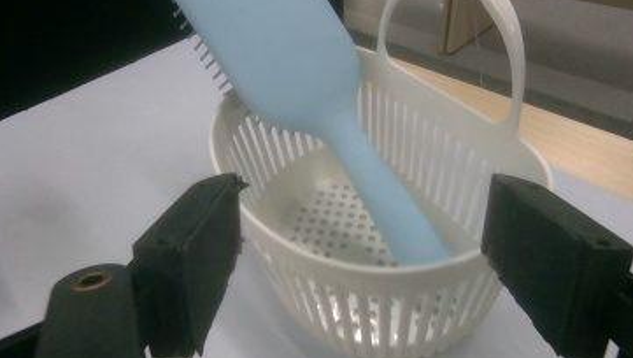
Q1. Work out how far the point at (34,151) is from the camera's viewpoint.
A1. 366 millimeters

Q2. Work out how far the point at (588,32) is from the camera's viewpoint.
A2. 1739 millimeters

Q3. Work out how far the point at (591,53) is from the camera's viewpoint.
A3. 1616 millimeters

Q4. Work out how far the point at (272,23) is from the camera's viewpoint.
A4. 178 millimeters

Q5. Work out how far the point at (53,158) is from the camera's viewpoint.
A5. 355 millimeters

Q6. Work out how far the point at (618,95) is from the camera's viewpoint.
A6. 1395 millimeters

